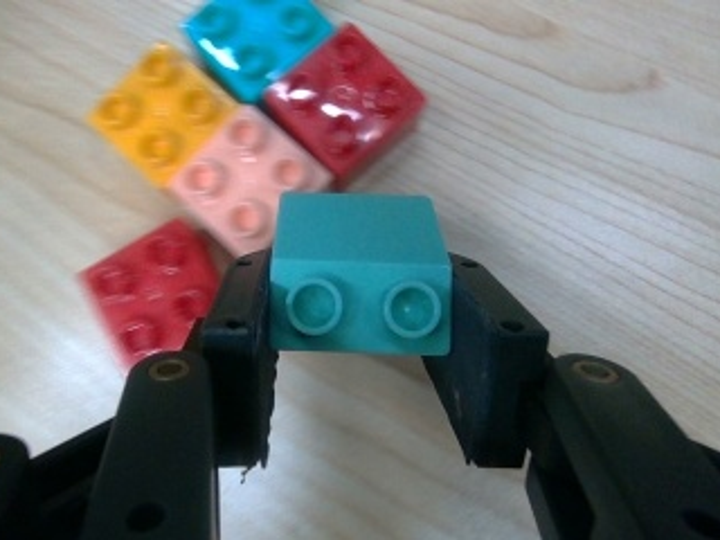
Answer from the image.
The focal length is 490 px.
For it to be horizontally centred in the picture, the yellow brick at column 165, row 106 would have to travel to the right.
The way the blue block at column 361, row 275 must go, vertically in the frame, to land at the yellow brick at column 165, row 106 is up.
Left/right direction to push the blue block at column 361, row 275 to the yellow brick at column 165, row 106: left.
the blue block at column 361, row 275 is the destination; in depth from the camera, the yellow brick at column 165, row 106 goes closer
